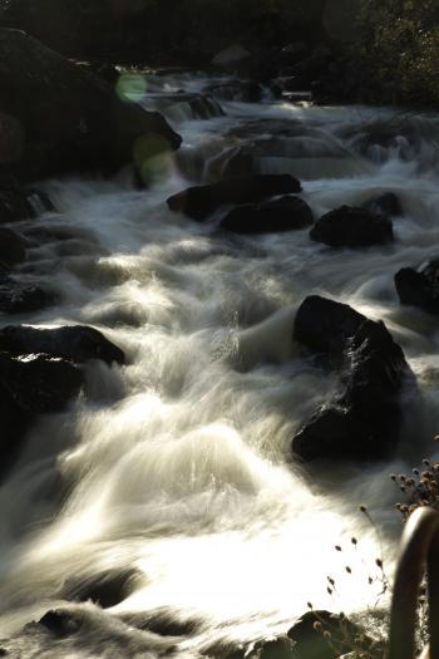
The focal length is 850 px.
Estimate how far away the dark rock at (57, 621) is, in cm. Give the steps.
Endpoints: (45, 613), (75, 632)
True span: about 18.5 cm
Apparent span = sqrt((75 - 45)^2 + (632 - 613)^2) = 36 px
Distance = focal length * true span / apparent span = 850 * 18.5 / 36 = 436.8 cm
